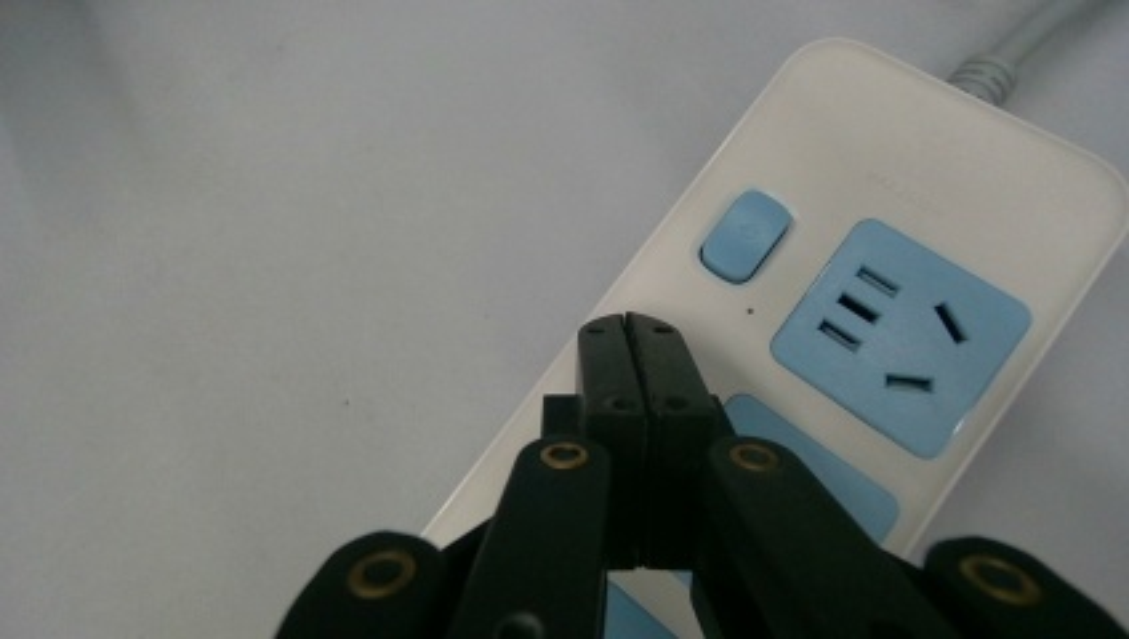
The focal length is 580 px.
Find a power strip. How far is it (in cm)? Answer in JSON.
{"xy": [869, 262], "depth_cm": 10.8}
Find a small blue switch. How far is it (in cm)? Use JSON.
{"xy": [746, 232], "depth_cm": 11.2}
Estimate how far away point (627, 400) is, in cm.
7.5
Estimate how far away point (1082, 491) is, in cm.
11.9
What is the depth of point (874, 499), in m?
0.098
